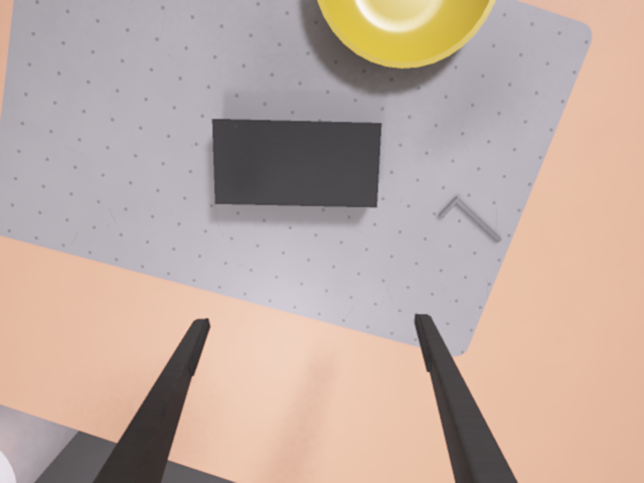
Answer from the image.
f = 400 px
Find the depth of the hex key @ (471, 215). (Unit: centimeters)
In camera coordinates, the hex key @ (471, 215) has a depth of 25.4 centimeters.

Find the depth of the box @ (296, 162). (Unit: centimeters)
In camera coordinates, the box @ (296, 162) has a depth of 22.4 centimeters.

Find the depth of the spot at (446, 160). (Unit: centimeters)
In camera coordinates, the spot at (446, 160) has a depth of 24.9 centimeters.

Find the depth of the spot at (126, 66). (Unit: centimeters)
In camera coordinates, the spot at (126, 66) has a depth of 23.6 centimeters.

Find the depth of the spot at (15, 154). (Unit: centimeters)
In camera coordinates, the spot at (15, 154) has a depth of 24.6 centimeters.

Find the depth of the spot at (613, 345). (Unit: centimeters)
In camera coordinates, the spot at (613, 345) has a depth of 27.9 centimeters.

